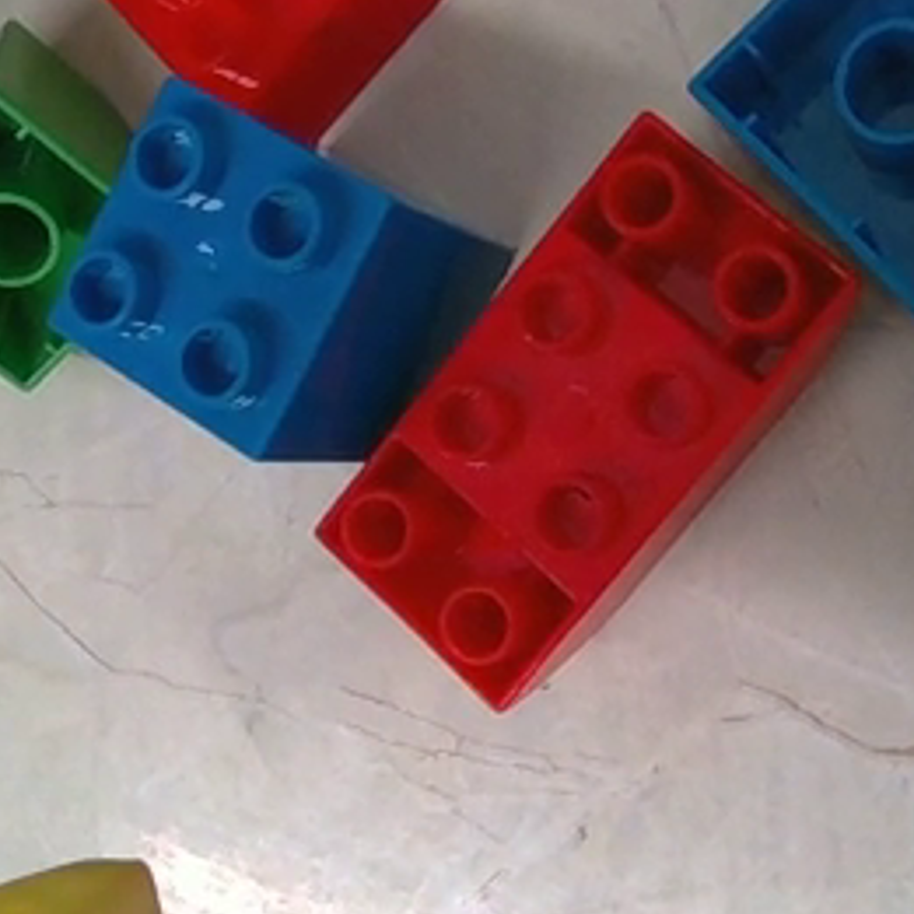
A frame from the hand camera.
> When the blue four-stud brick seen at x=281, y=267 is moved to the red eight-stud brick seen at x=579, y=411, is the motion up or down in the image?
Down.
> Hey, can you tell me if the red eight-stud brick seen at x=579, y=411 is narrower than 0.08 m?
Yep.
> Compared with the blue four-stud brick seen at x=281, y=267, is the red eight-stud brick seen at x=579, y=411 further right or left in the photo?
Right.
